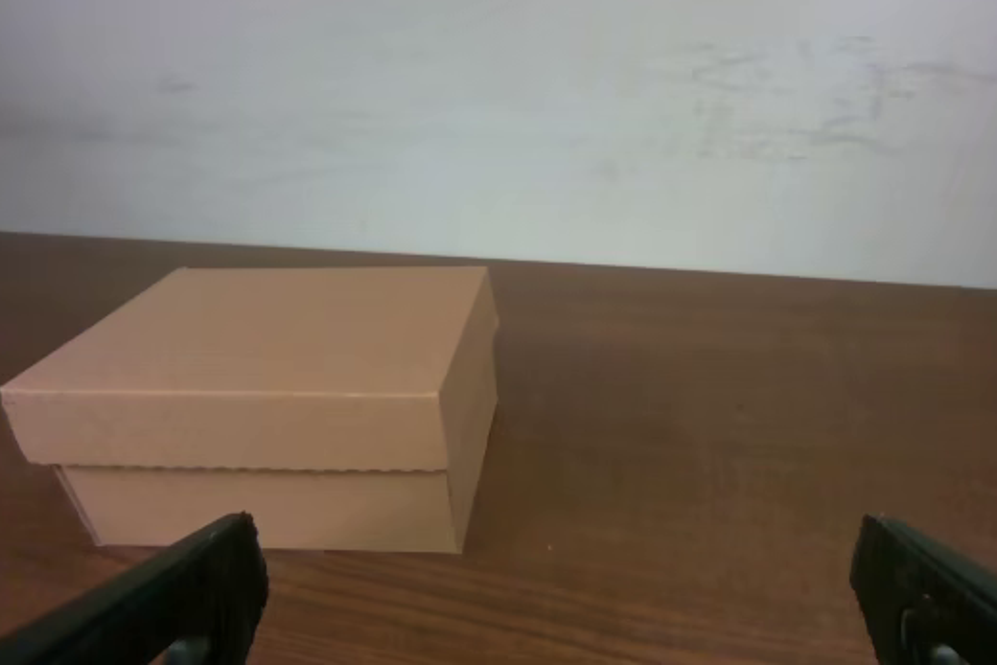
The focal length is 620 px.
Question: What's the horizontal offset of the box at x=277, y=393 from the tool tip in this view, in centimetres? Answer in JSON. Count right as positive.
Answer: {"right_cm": -12.3}

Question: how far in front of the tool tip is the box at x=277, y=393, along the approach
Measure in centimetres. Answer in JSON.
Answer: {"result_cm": 15.4}

